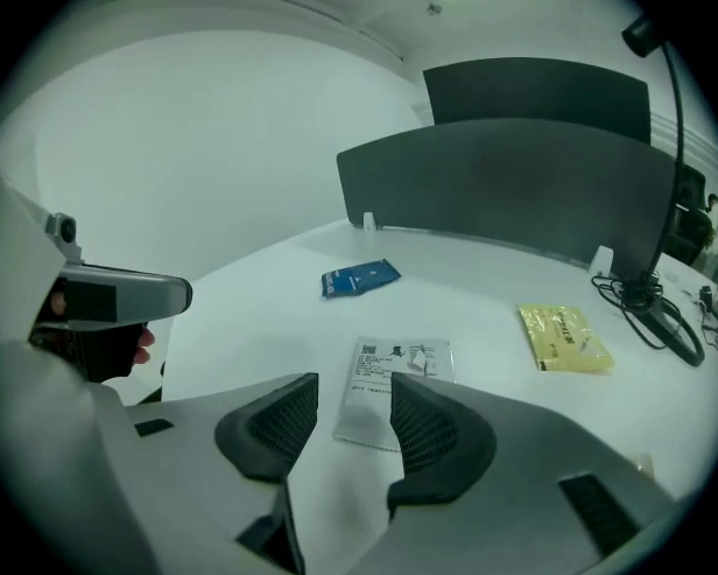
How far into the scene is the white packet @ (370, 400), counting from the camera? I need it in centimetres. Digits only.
12.6
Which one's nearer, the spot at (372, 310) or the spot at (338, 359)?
spot at (338, 359)
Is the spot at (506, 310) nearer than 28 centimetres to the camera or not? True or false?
true
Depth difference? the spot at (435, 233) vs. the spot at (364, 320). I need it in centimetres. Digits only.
22.1
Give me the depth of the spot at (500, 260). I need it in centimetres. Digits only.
26.7
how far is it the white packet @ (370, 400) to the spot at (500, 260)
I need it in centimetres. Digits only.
31.6
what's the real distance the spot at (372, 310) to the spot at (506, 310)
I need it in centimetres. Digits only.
16.4
